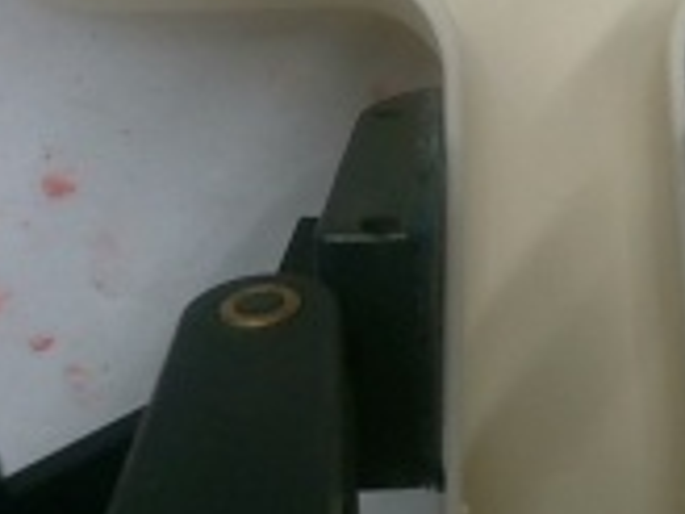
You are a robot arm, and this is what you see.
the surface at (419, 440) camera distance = 72 mm
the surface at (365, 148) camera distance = 82 mm
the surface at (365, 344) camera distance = 68 mm
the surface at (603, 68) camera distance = 104 mm
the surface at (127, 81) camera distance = 132 mm
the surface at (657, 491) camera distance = 99 mm
